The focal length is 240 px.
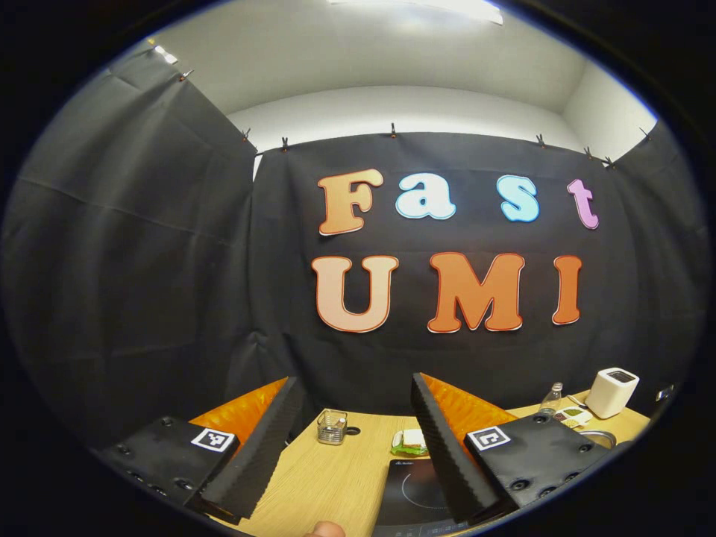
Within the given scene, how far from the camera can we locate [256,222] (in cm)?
107.7

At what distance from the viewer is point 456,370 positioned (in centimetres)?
75.5

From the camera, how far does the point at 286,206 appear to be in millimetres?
1124

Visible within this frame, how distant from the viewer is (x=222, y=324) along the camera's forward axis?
0.743 meters

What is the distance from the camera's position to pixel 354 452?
49.4cm

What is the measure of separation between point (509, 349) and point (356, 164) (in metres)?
1.151

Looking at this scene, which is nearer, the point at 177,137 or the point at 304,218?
the point at 177,137

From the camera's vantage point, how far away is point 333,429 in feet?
1.811

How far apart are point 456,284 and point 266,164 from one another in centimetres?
122.8

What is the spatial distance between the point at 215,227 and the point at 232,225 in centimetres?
13.2

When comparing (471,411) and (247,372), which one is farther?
(247,372)

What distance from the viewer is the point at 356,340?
2.888 feet

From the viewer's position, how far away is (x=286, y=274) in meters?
1.026

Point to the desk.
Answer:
(327, 478)

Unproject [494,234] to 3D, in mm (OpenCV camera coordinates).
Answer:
(540, -153, 828)

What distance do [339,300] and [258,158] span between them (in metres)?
1.148

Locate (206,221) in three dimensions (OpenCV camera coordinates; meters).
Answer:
(-0.573, -0.207, 0.757)
